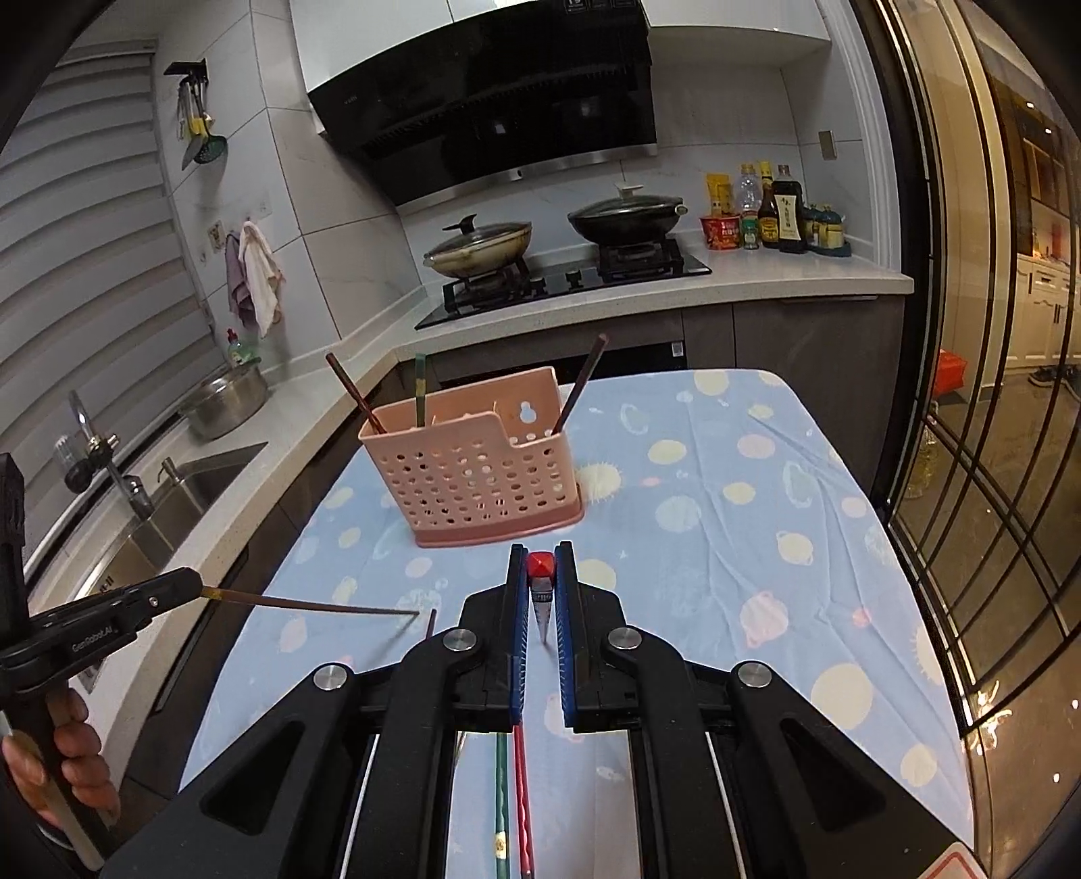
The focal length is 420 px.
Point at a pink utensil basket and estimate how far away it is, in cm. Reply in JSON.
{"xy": [486, 474], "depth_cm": 37.8}
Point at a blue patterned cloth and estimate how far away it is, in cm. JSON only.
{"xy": [737, 541], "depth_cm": 34.5}
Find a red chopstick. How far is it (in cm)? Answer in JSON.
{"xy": [519, 773], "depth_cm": 22.3}
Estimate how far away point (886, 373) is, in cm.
82.7
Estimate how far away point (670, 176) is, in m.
1.111
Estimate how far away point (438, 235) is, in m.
1.315
